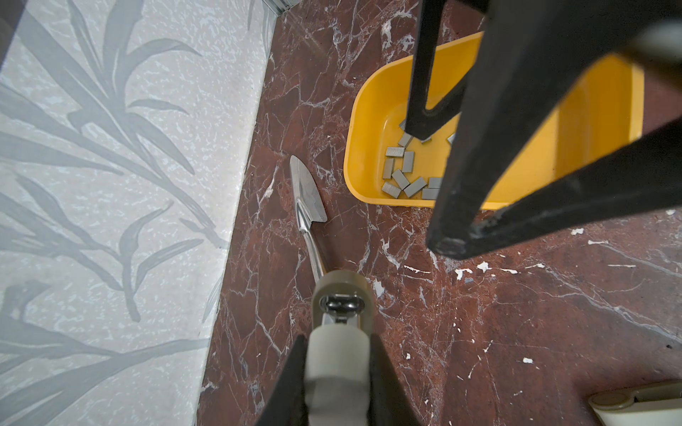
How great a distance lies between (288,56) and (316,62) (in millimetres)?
106

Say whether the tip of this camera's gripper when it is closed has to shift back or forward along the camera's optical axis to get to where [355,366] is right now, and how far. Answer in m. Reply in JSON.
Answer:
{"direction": "back", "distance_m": 0.022}

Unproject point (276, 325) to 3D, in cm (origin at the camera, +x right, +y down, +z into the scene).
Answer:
(-10.8, 17.9, 40.4)

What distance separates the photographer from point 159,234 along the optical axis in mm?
464

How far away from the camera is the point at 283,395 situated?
0.065 m

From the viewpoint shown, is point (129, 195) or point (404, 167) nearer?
point (404, 167)

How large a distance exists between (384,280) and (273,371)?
24.3 cm

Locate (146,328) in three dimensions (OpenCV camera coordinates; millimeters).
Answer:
(-366, 206, 451)

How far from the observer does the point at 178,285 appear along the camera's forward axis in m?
0.491

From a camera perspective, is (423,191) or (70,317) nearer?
(423,191)

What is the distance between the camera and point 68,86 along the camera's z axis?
367 millimetres

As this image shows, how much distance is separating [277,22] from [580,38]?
742mm

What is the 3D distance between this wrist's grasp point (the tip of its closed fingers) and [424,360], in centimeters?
22.2

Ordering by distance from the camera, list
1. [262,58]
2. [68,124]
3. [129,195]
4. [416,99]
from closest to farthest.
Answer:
1. [416,99]
2. [68,124]
3. [129,195]
4. [262,58]

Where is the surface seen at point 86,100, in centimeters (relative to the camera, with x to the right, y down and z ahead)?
(-40.5, -16.7, 38.2)

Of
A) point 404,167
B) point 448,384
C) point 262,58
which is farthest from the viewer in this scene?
point 262,58

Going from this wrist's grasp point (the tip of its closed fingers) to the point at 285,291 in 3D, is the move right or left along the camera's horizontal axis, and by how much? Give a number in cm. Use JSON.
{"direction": "left", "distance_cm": 9.2}

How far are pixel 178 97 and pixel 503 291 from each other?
24.37 inches

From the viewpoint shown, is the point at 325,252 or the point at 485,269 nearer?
the point at 485,269

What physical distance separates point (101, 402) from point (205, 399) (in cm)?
16.1

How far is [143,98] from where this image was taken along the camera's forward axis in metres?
0.439

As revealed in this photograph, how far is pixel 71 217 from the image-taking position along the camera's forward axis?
1.223 ft

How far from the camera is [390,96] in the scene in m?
0.331

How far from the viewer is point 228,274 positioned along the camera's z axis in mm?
513

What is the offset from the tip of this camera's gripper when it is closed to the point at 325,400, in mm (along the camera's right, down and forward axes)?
(-4, 1, -24)

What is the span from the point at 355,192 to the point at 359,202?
75 millimetres

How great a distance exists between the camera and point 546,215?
0.063 meters
